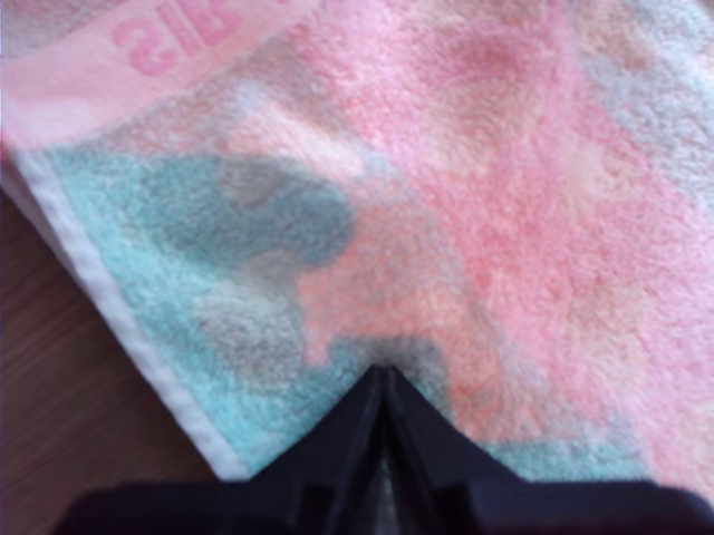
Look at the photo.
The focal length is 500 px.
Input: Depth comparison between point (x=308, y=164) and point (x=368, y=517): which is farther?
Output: point (x=308, y=164)
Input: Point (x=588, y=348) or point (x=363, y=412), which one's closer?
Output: point (x=363, y=412)
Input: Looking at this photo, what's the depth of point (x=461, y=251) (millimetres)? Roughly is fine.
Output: 135
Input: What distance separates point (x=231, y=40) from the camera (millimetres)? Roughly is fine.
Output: 137
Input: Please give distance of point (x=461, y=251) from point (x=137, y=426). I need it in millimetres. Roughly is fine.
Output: 93
